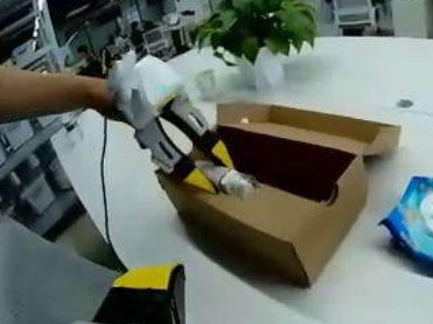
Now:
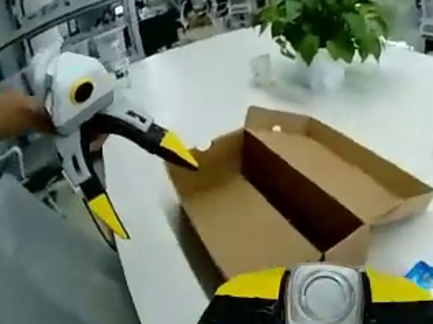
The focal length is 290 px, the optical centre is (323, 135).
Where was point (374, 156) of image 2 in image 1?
[339, 117]
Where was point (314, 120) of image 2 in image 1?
[275, 106]
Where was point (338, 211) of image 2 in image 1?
[329, 155]
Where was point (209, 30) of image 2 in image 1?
hidden
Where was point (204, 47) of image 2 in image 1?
hidden
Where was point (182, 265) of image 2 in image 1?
[200, 260]
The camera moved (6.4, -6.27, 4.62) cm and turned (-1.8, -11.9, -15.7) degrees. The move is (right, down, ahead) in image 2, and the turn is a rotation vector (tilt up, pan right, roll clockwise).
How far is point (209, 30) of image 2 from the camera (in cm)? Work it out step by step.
Same point in image 1: hidden, so can't triangulate
Estimated depth ~ 512.4 cm
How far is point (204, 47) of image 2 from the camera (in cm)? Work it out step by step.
Same point in image 1: hidden, so can't triangulate
Estimated depth ~ 144.3 cm
